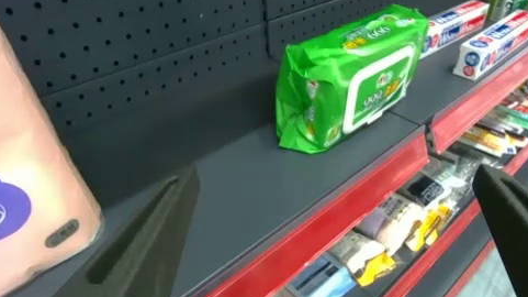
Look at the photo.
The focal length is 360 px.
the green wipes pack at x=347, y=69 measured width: 4.2 in.
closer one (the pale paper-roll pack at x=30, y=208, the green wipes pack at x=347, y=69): The pale paper-roll pack.
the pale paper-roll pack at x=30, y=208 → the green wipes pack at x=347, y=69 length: 11.3 in.
